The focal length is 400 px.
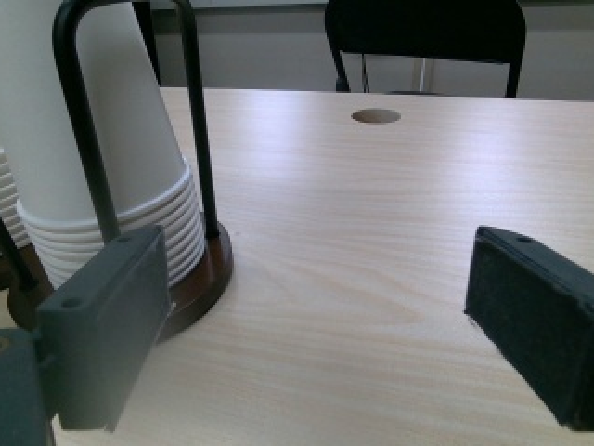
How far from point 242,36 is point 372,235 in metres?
1.53

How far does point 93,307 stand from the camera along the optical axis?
66mm

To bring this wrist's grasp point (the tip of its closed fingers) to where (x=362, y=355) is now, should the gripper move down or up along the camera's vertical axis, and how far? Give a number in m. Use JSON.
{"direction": "down", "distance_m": 0.047}

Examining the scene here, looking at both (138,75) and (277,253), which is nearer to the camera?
(138,75)

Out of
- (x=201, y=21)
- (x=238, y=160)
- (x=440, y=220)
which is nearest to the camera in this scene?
(x=440, y=220)

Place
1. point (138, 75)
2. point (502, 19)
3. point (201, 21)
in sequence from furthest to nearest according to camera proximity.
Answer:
point (201, 21), point (502, 19), point (138, 75)

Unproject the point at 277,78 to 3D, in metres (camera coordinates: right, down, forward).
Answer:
(-0.078, -0.569, 1.593)

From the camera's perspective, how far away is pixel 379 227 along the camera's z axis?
24.0cm

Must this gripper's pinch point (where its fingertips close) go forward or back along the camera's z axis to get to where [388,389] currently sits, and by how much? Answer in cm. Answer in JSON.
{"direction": "forward", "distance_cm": 3.7}

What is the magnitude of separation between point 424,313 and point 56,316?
153mm

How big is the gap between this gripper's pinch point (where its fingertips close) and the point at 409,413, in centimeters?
7.4

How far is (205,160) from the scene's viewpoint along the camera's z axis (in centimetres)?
19.3

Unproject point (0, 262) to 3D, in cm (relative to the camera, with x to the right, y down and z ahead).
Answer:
(-15.5, 2.1, 20.5)

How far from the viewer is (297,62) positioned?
153.1 centimetres

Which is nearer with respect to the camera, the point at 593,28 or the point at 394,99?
the point at 394,99

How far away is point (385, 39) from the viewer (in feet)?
3.04

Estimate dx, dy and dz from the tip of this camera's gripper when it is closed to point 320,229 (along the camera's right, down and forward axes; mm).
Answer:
(8, -3, 127)

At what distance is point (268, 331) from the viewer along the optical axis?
17.4 cm

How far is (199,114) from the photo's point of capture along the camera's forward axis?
0.18 metres

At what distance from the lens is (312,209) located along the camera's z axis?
0.855ft

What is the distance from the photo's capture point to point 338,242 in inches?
8.98

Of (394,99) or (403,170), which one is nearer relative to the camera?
(403,170)

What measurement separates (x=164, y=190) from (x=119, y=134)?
0.03 meters

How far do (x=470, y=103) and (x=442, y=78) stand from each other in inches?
43.26

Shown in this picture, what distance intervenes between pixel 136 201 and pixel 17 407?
0.382ft

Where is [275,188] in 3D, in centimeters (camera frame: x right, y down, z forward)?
(-1.5, -2.4, 28.6)

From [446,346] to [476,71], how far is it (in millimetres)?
1436
